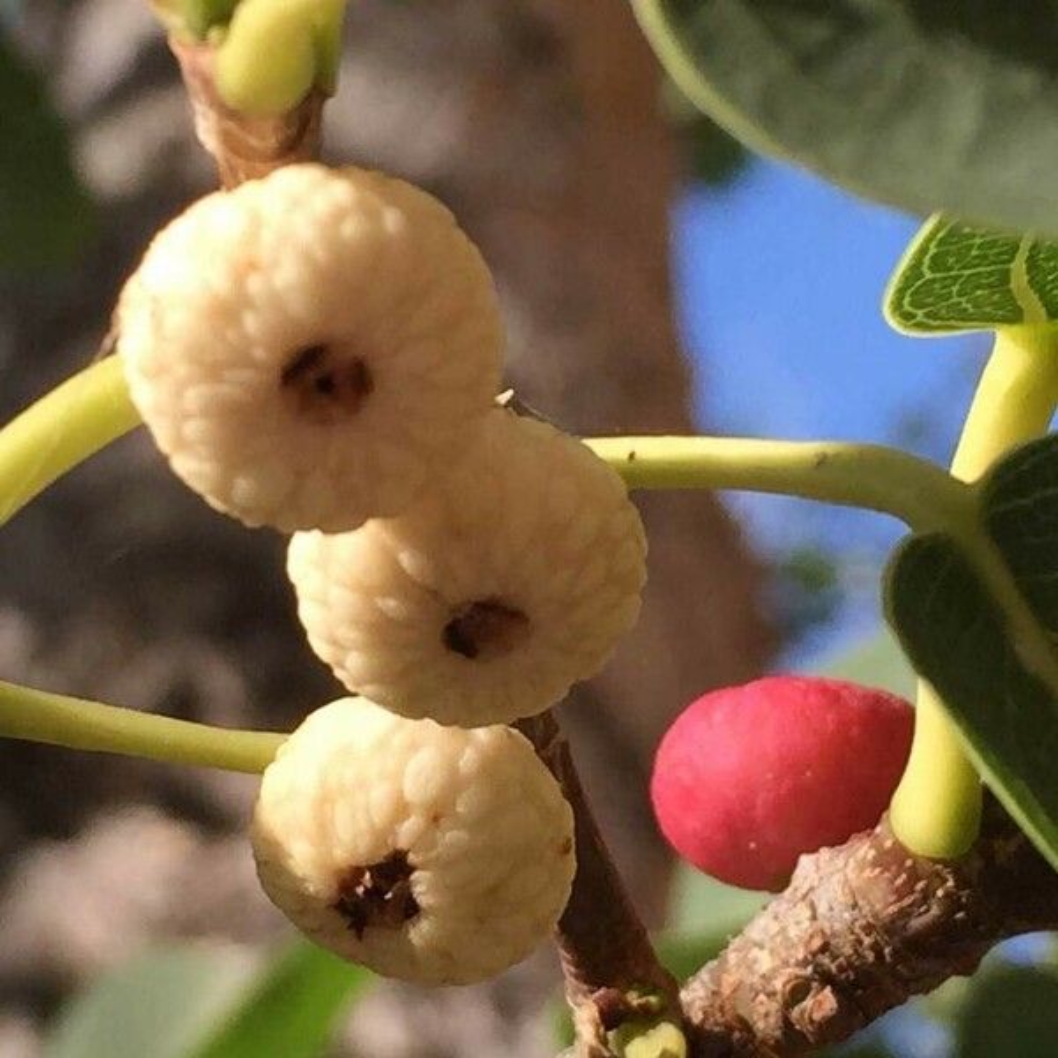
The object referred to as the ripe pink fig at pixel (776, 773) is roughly 10 millimeters long.
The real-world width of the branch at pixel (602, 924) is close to 3 millimeters.
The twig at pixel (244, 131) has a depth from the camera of 92 millimeters.
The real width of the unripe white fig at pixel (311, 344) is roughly 10 millimeters.
